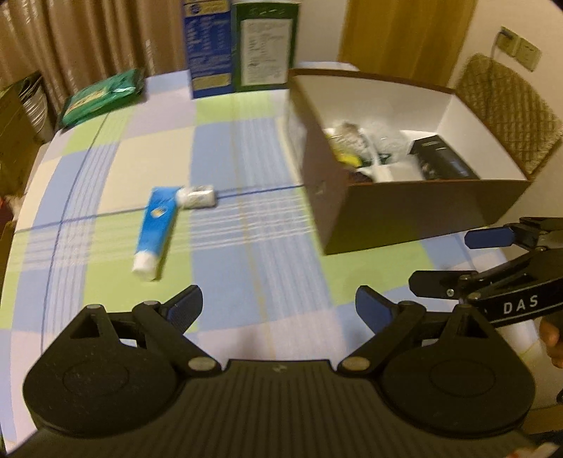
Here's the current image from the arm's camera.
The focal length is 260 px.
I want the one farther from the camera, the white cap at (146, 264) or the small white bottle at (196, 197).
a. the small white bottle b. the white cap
a
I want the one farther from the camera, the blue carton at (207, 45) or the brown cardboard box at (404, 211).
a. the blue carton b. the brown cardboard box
a
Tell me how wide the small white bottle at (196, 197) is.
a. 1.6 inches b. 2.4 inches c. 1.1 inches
c
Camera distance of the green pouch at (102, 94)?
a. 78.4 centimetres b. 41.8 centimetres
b
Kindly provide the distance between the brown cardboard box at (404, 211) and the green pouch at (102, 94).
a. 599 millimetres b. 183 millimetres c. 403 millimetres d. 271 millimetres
a
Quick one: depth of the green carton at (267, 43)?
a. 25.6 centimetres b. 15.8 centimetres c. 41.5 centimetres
c
